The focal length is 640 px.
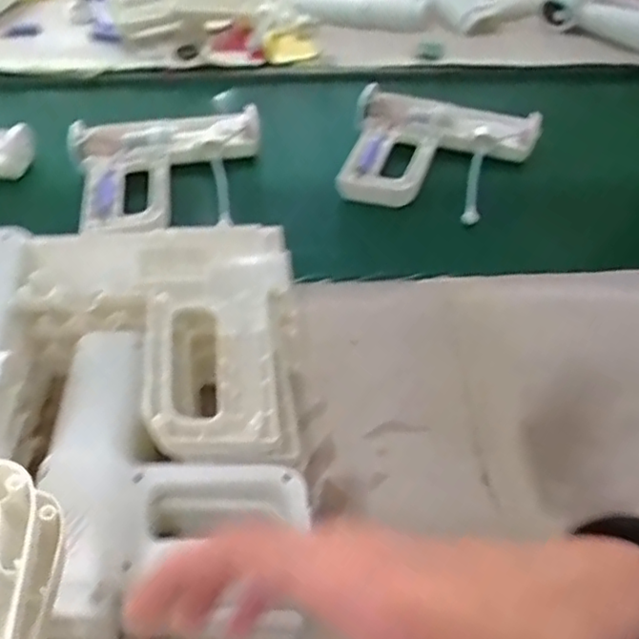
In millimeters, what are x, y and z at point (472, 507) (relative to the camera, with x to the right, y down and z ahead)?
(119, 146, 496)

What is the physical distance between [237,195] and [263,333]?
0.401 m

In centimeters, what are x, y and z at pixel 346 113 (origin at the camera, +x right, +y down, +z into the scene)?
(4.0, -30.1, 93.3)

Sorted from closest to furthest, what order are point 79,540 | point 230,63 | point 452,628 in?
point 452,628 → point 79,540 → point 230,63

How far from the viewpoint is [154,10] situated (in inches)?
36.23

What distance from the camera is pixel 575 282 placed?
63.3 centimetres

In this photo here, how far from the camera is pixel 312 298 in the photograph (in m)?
0.605

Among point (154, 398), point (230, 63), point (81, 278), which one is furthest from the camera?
point (230, 63)

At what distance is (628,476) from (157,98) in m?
0.757

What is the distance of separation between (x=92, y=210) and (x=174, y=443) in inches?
14.09

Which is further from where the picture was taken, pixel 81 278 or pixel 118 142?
pixel 118 142

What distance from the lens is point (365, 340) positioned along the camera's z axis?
58.3 cm

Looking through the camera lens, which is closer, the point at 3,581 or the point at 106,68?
the point at 3,581

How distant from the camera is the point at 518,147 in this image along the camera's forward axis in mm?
758

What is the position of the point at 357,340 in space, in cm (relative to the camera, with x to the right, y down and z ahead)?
(3.4, 2.0, 58.5)

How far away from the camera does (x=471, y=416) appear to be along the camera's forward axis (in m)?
0.542

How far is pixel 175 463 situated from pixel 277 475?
7.0 cm

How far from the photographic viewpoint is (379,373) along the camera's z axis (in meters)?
0.570

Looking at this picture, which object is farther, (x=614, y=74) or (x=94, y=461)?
(x=614, y=74)

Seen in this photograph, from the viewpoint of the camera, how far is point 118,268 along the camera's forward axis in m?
0.497

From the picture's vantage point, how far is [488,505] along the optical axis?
49.9 centimetres

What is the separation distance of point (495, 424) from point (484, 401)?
0.072 ft

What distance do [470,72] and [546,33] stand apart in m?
0.120
